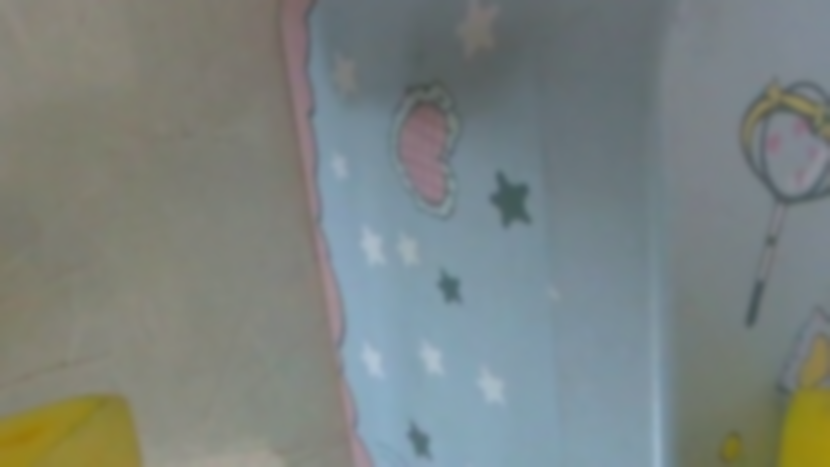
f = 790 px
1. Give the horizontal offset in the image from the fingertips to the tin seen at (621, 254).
Right by 1.5 centimeters.
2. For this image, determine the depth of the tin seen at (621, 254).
7.1 centimeters.
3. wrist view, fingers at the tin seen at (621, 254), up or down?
Up.
